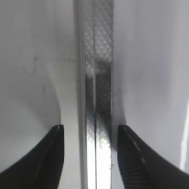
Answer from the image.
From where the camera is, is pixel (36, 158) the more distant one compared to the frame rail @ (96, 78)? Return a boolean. False
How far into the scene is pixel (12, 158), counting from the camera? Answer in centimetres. ~11.9 cm
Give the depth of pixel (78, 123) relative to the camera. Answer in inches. ~4.7 in
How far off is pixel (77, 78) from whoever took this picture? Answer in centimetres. ~11.1 cm
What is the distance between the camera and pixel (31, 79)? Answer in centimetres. ~10.6 cm
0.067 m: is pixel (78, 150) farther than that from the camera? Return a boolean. True
